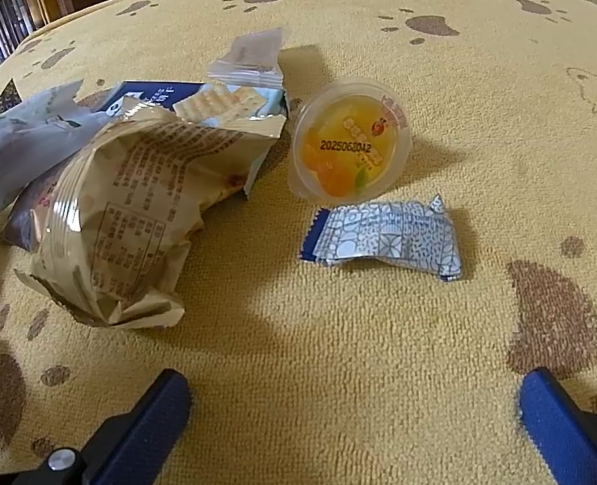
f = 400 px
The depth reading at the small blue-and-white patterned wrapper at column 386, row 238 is twelve centimetres.
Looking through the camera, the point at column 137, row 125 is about twelve centimetres away.
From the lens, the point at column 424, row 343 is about eleven centimetres away.
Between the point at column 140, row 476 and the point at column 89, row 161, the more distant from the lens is the point at column 89, row 161.
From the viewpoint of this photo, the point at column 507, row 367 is ten centimetres away.
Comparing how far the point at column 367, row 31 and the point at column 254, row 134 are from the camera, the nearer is the point at column 254, row 134.
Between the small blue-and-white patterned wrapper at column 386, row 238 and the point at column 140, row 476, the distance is ten centimetres.
